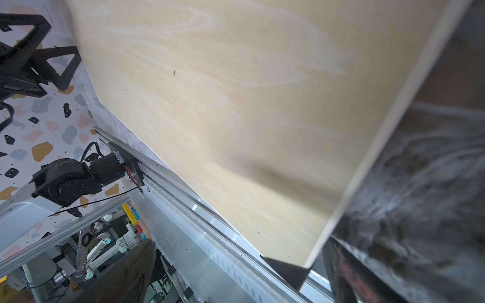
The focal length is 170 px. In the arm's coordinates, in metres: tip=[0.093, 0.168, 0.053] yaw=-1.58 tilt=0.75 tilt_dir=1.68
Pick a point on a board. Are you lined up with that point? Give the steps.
Board: at (265, 93)
Going straight down, the gripper lands at: (274, 209)
Offset right in the picture ≈ -0.013 m
Offset up in the picture ≈ 0.072 m
Picture right, in the arm's axes = (cos(yaw), sin(yaw)) = (cos(-1.58), sin(-1.58)) = (-0.009, -1.000)
Picture up, in the arm's axes = (-sin(yaw), cos(yaw)) = (1.000, -0.009)
Move = offset right × picture right + offset up × picture up = -0.013 × (-0.009, -1.000) + 0.072 × (1.000, -0.009) = (0.072, 0.012) m
New position = tip + move = (0.093, 0.168) + (0.072, 0.012) = (0.165, 0.180) m
Distance to move = √(0.072² + 0.012²) = 0.073 m
Lined up (within 0.02 m)? 0.073 ≥ 0.02, so no
